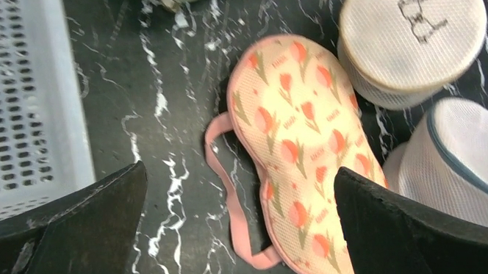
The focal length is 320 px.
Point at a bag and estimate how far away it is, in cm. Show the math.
Pixel: (292, 120)
Endpoints: (225, 185), (367, 142)
Size in pixels = sqrt((367 - 225)**2 + (185 - 142)**2) = 148 px
Physical size ~ 18.7 cm
Distance = focal length * physical size / size in pixels = 320 * 18.7 / 148 = 40.4 cm
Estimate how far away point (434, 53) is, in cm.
35.7
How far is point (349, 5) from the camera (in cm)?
38.0
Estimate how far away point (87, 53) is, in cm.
35.2
